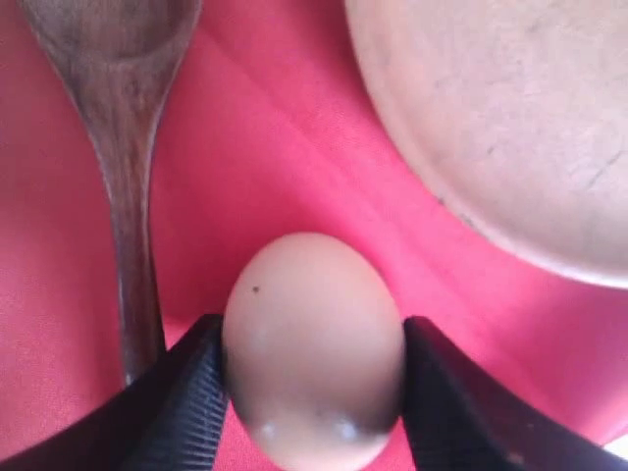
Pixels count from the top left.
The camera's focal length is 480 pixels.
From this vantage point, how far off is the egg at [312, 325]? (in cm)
9.6 cm

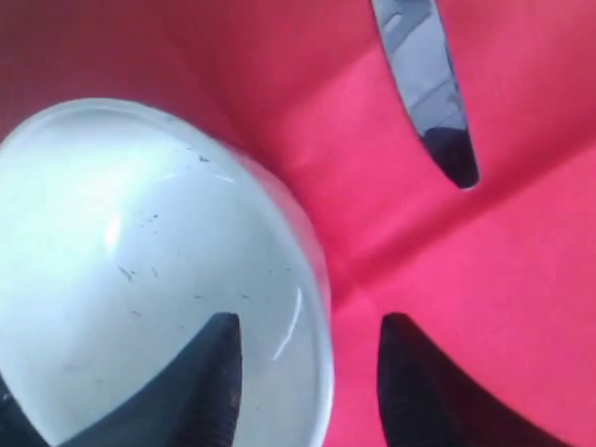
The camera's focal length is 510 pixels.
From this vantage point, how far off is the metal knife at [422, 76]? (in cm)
14.3 cm

